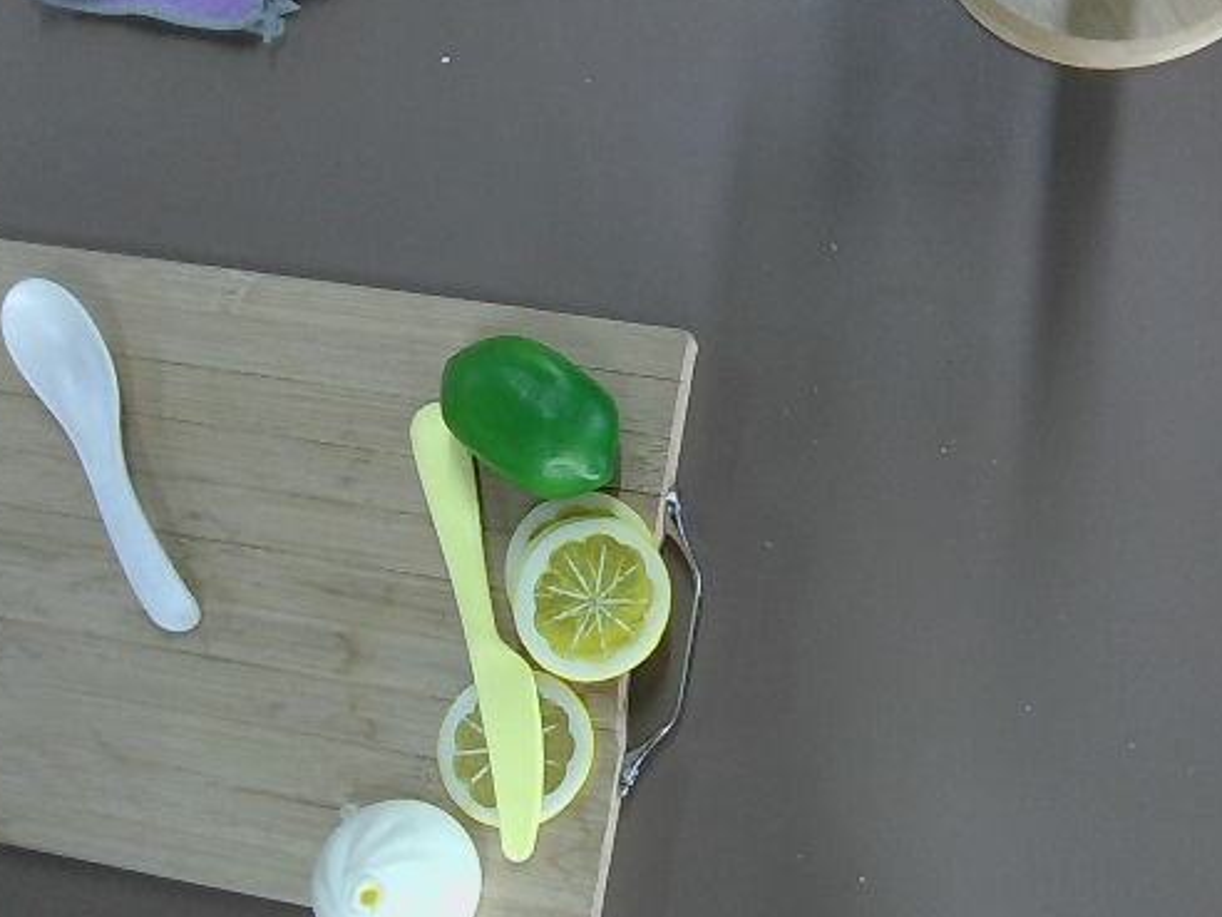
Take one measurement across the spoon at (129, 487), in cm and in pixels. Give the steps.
Actual size: about 14.8 cm
Opposite edges: (22, 281), (198, 618)
Size in pixels = sqrt((198 - 22)^2 + (618 - 281)^2) = 380 px
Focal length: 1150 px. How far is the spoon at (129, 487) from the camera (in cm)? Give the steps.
Depth = focal length * actual size / size in pixels = 1150 * 14.8 / 380 = 44.8 cm
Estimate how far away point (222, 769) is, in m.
0.440
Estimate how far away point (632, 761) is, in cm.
43.0
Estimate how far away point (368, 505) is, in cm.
44.4
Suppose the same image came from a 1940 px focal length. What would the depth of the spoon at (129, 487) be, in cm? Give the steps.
Depth = focal length * actual size / size in pixels = 1940 * 14.8 / 380 = 75.6 cm
